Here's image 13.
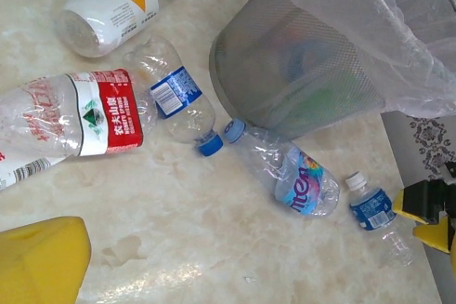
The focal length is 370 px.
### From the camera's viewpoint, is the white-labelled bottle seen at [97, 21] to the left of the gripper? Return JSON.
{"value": true}

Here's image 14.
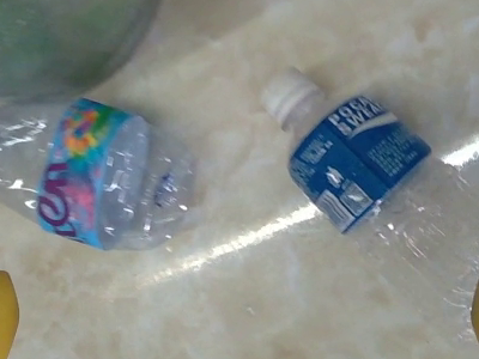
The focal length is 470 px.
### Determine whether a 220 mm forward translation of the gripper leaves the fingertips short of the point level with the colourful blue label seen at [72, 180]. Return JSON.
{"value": false}

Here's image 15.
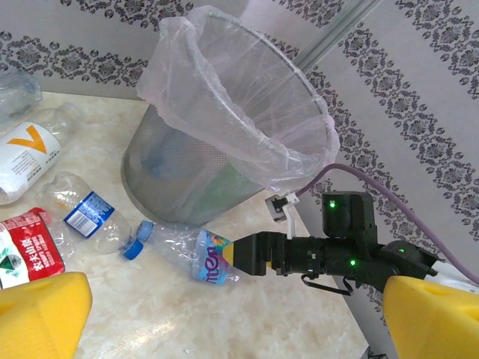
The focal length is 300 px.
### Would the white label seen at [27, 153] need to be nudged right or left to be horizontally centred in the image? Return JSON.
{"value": "right"}

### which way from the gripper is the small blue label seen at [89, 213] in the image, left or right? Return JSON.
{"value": "left"}

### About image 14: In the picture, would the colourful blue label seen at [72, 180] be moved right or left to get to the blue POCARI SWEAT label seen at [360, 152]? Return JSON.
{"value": "right"}

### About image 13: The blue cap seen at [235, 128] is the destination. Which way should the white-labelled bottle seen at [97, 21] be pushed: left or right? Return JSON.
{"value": "right"}

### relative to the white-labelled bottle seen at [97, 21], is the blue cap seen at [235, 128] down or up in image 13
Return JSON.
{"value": "down"}

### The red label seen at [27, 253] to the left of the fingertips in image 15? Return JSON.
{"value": true}

